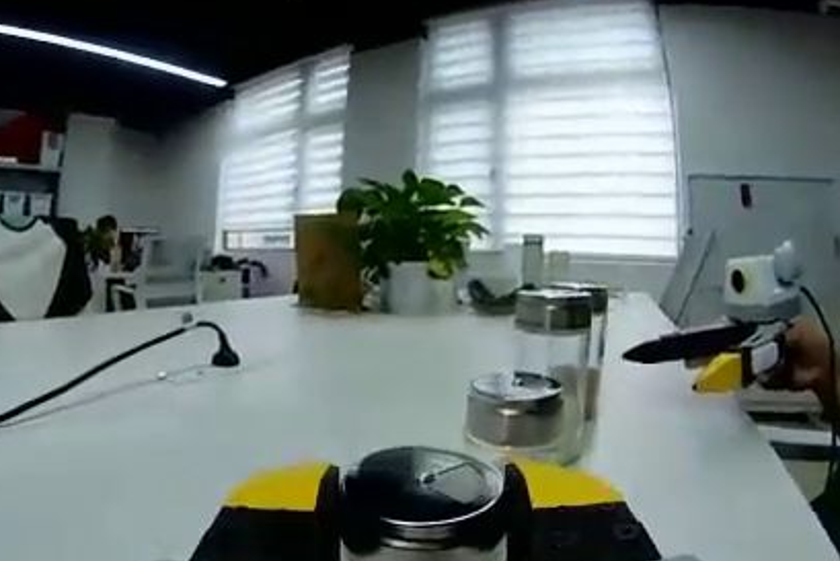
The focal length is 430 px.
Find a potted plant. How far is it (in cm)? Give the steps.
Position in the image: (420, 225)
Opposite edges: (360, 252), (485, 228)
Size in the image = √((485 − 360)² + (252 − 228)²) = 127 px
Physical size ≈ 33.5 cm
Depth = focal length × physical size / size in the image = 430 × 33.5 / 127 = 113.4 cm
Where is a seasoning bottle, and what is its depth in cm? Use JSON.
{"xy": [551, 317], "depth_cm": 27.0}
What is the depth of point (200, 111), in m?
4.10
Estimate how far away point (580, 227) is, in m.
2.37
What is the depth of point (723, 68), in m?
1.80
